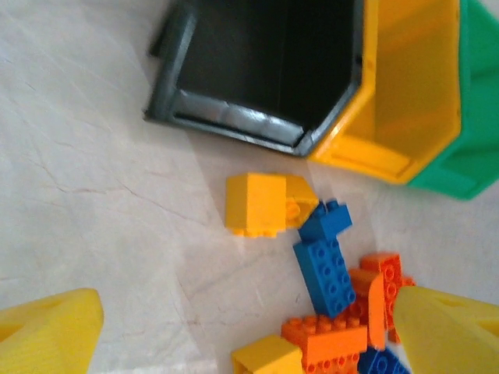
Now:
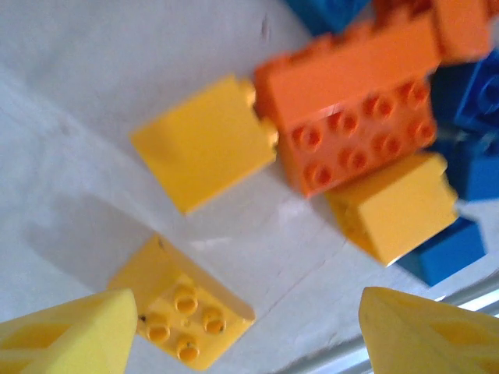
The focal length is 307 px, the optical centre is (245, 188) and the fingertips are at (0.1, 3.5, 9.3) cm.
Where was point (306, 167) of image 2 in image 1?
out of view
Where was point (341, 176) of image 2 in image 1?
out of view
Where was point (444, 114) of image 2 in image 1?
[362, 370]
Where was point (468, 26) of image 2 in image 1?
[377, 334]
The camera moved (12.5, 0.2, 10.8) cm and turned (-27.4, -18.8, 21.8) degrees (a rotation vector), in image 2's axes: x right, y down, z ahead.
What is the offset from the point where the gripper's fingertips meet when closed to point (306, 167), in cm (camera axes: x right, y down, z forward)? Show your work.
In image 1: out of view, so can't triangulate
Depth by eye ~ 12.1 cm
Right of the camera = (x - centre x) * depth / focal length = (306 - 245) * 12.1 / 307 = 2.4 cm
Down from the camera = (y - centre y) * depth / focal length = (167 - 188) * 12.1 / 307 = -0.8 cm
From the fingertips = (right, down, depth) - fingertips = (2.4, -0.8, 12.1) - (0.1, 3.5, 9.3) = (2.3, -4.3, 2.8) cm
Between the fingers? no
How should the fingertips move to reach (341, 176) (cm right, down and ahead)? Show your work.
In image 1: out of view, so can't triangulate
Depth by eye ~ 12.4 cm
Right of the camera = (x - centre x) * depth / focal length = (341 - 245) * 12.4 / 307 = 3.9 cm
Down from the camera = (y - centre y) * depth / focal length = (176 - 188) * 12.4 / 307 = -0.5 cm
From the fingertips = (right, down, depth) - fingertips = (3.9, -0.5, 12.4) - (0.1, 3.5, 9.3) = (3.8, -4.0, 3.1) cm
Between the fingers? no
